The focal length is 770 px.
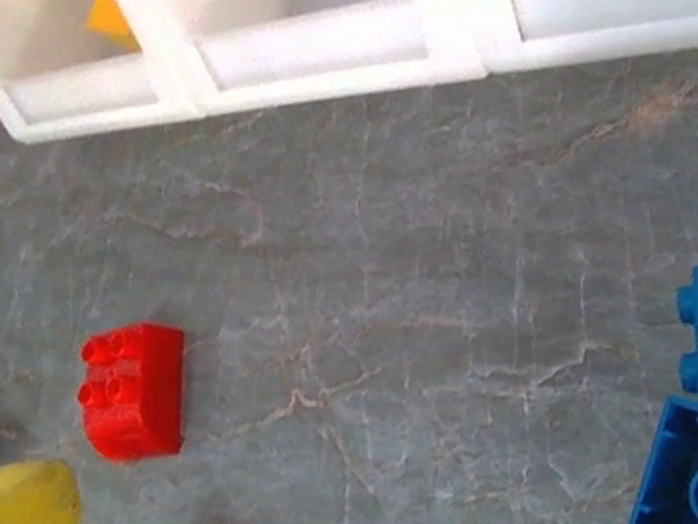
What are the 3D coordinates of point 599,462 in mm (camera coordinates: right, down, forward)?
(68, 55, 204)

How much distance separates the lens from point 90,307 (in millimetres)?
356

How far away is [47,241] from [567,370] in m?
0.272

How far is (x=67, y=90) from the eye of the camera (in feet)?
1.087

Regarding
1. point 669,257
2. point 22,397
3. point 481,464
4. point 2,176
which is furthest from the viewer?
point 2,176

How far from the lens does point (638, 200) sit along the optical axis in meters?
0.212

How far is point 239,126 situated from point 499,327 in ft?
0.497

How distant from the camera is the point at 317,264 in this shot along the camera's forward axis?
0.282 m

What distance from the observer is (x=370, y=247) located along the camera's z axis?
269 mm

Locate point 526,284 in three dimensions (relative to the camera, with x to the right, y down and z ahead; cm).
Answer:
(5.4, 0.7, 22.9)

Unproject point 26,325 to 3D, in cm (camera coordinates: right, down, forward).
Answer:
(-14.7, 2.9, 38.1)

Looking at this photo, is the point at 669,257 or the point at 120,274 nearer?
the point at 669,257

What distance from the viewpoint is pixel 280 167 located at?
1.001 ft

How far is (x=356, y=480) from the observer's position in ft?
0.822

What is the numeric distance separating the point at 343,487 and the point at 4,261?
9.38 inches

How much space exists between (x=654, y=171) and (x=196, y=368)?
186 millimetres

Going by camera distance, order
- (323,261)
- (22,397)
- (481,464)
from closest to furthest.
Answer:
(481,464) → (323,261) → (22,397)

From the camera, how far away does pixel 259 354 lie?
0.947 ft

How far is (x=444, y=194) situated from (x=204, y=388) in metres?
0.120

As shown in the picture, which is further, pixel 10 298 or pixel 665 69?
pixel 10 298

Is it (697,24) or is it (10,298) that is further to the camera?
(10,298)

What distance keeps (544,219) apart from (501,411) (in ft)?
0.194

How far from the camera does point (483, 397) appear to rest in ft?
0.753
